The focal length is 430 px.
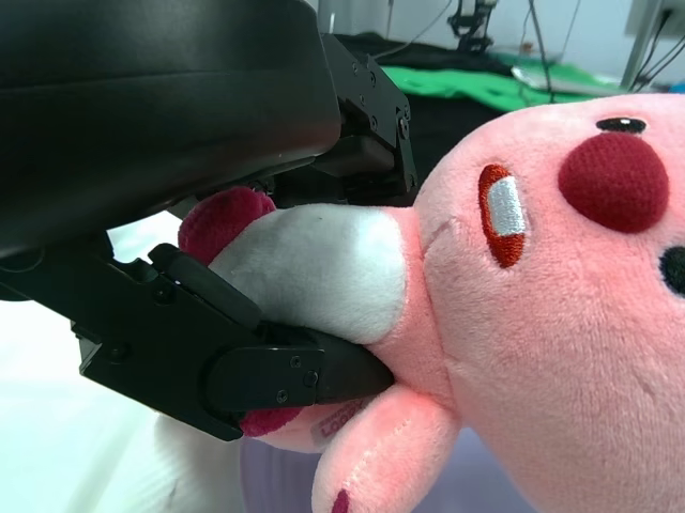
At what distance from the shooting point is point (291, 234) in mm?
100

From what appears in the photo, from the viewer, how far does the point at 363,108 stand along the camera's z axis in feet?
0.379

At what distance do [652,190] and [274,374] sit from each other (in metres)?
0.076

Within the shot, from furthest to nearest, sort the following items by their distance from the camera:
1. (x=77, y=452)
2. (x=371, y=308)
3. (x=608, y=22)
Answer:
(x=608, y=22), (x=77, y=452), (x=371, y=308)

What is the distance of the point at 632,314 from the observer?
2.74 inches

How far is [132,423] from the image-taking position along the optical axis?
214 millimetres

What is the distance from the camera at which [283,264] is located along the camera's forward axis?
3.84 inches

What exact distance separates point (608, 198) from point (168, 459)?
211 mm

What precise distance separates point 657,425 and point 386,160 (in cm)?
9.5

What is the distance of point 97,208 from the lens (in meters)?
0.062

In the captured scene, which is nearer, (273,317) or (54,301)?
(54,301)

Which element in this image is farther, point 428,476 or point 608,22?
point 608,22

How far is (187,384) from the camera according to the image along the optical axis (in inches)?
3.16

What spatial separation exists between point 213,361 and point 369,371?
0.037 m

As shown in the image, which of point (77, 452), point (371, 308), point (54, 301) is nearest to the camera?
point (54, 301)

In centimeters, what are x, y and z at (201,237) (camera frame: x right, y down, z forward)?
(-3.6, -0.5, 10.4)

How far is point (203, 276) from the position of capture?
0.268 ft

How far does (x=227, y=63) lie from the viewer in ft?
0.224

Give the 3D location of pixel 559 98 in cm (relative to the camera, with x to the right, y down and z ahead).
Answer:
(36.6, -27.5, 73.1)

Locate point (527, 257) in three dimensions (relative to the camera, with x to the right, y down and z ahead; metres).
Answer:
(0.033, 0.000, 0.079)

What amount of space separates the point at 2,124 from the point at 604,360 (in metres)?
0.094

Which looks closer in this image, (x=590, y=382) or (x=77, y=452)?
(x=590, y=382)

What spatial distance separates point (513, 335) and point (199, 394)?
61 mm
